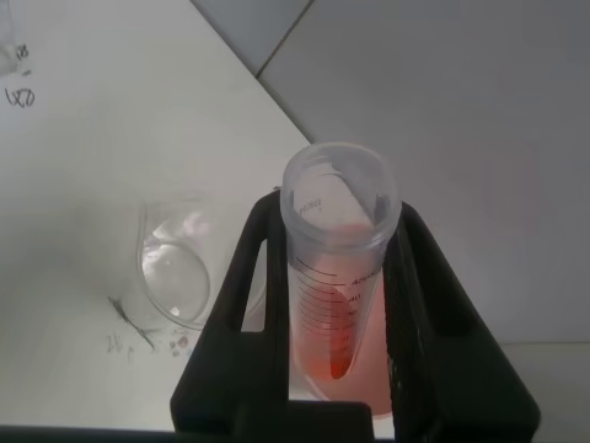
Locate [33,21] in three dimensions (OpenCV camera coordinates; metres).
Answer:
(-0.209, -0.160, 0.320)

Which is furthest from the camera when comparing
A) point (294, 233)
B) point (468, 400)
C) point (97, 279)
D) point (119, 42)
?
point (119, 42)

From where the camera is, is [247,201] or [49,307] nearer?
[49,307]

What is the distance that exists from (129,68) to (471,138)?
0.971 feet

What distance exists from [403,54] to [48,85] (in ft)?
0.911

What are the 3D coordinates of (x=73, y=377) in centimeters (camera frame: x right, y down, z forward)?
(-14.7, 10.3, 26.2)

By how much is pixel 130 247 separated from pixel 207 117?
0.142 m

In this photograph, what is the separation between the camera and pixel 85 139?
313 millimetres

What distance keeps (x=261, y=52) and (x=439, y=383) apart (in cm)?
38.5

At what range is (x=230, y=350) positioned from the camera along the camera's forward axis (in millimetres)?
76

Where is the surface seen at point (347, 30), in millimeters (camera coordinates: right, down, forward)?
(43, -156, 327)

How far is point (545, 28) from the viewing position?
24.6 centimetres

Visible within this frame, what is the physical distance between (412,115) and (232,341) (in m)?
0.306

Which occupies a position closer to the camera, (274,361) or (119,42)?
(274,361)

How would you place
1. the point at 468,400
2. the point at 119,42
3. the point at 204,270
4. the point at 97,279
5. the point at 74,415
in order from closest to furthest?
the point at 468,400 → the point at 74,415 → the point at 97,279 → the point at 204,270 → the point at 119,42

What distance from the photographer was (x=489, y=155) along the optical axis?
320mm

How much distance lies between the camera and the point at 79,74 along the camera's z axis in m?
0.326

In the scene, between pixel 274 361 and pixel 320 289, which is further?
pixel 320 289

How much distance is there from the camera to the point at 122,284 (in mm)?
294

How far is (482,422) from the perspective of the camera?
0.204ft

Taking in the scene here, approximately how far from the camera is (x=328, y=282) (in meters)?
0.113

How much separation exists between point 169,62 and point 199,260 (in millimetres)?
189

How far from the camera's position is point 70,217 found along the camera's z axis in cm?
29.1
